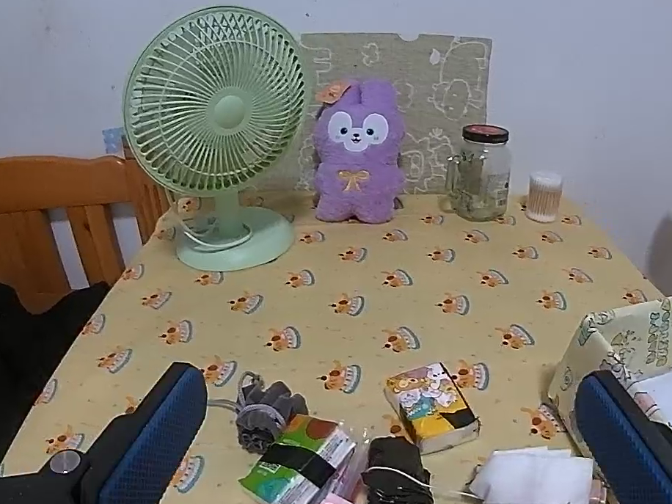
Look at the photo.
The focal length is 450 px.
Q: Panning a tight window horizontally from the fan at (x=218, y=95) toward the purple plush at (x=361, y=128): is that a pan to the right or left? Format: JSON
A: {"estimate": "right"}
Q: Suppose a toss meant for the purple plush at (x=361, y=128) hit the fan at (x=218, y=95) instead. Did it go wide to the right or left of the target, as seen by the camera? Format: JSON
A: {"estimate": "left"}
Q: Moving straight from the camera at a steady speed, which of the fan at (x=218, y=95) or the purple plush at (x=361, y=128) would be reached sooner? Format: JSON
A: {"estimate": "the fan"}
